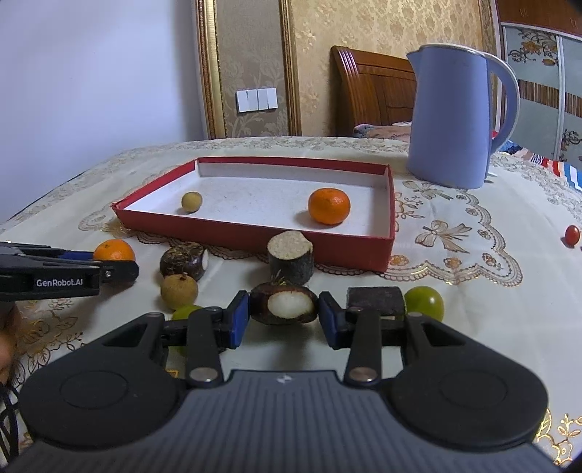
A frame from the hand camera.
* **breadth of the small orange @ <328, 204> (cm):** 4.4
* **the blue kettle @ <451, 148> to the dark brown round fruit @ <188, 258> dist (cm):** 38.9
* **far object the dark brown round fruit @ <188, 258> vs the small orange @ <328, 204>:** small orange
